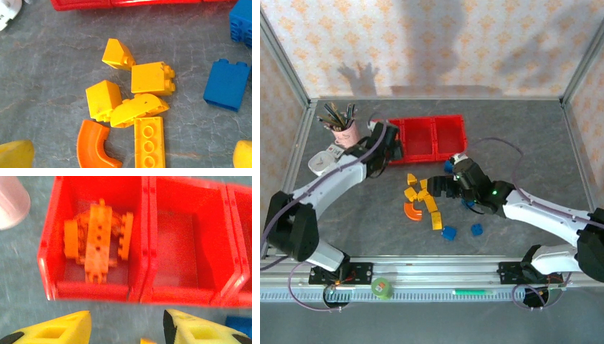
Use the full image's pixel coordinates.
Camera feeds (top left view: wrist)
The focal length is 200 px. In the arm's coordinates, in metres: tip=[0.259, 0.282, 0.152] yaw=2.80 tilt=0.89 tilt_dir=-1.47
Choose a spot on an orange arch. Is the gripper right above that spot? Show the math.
Orange arch: at (98, 156)
Going straight down, the gripper lands at: (195, 145)
Gap right in the image ≈ -0.108 m
Gap up in the image ≈ -0.012 m
Image right, in the arm's axes = (cos(yaw), sin(yaw)) = (cos(2.80), sin(2.80)) = (-0.942, 0.335)
Image up, in the arm's axes = (-sin(yaw), cos(yaw)) = (-0.335, -0.942)
Move = gap right · image right + gap up · image up = -0.108 · (-0.942, 0.335) + (-0.012) · (-0.335, -0.942) = (0.106, -0.025) m
Target = tip + move = (0.259, 0.282) + (0.106, -0.025) = (0.365, 0.257) m
Length of the move = √(0.106² + (-0.025)²) = 0.109 m
Lined up (within 0.02 m)? 0.109 ≥ 0.02, so no
